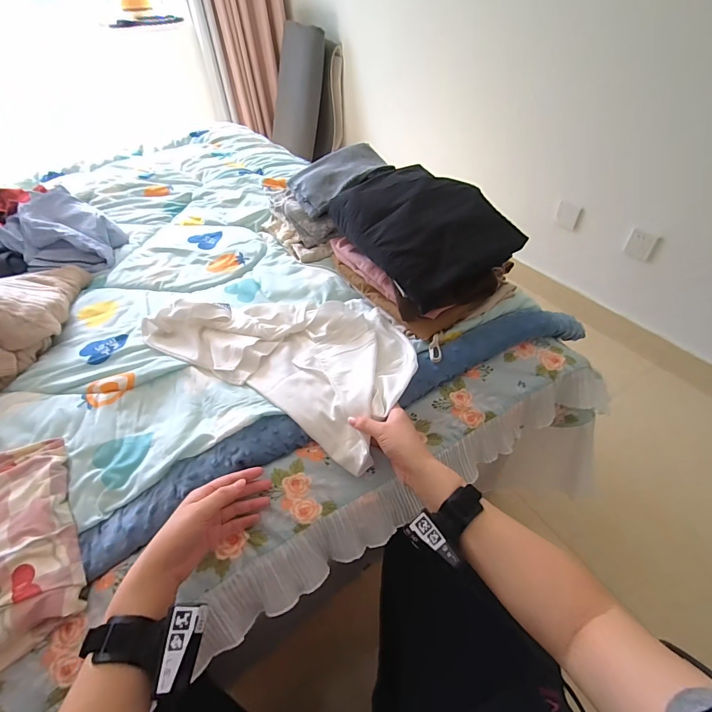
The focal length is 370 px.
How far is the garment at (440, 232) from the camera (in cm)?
70.4
